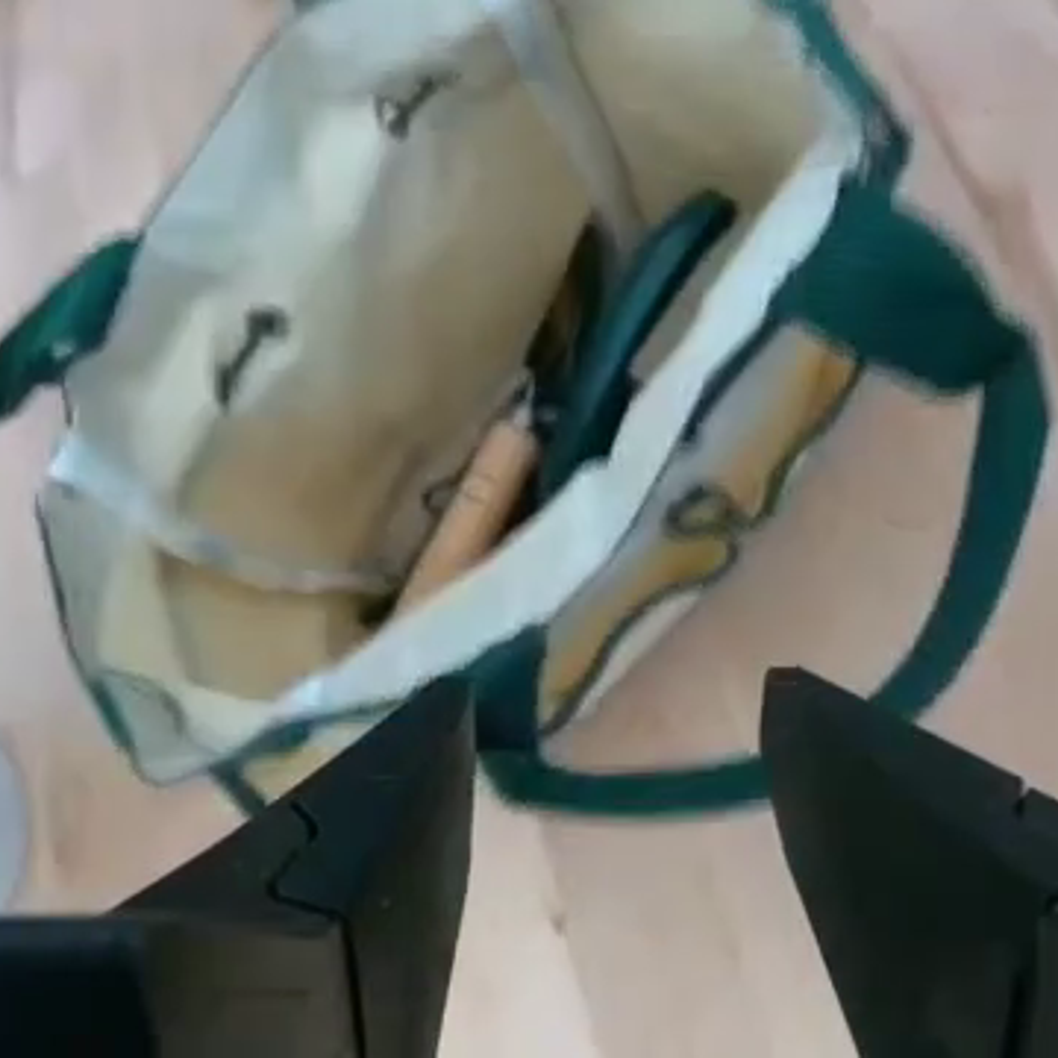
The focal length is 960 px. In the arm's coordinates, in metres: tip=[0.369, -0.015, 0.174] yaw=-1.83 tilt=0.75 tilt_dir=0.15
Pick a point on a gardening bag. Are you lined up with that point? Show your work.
Gardening bag: at (530, 210)
Spot straight below the gripper: (781, 795)
Error right in the image ≈ -0.047 m
Error up in the image ≈ 0.153 m
Image right, in the arm's axes = (cos(yaw), sin(yaw)) = (cos(-1.83), sin(-1.83)) = (-0.256, -0.967)
Image up, in the arm's axes = (-sin(yaw), cos(yaw)) = (0.967, -0.256)
Move = error right · image right + error up · image up = -0.047 · (-0.256, -0.967) + 0.153 · (0.967, -0.256) = (0.160, 0.006) m
Target = tip + move = (0.369, -0.015) + (0.160, 0.006) = (0.529, -0.009) m
Distance to move = √(0.160² + 0.006²) = 0.160 m
Lined up (within 0.02 m)? 0.160 ≥ 0.02, so no
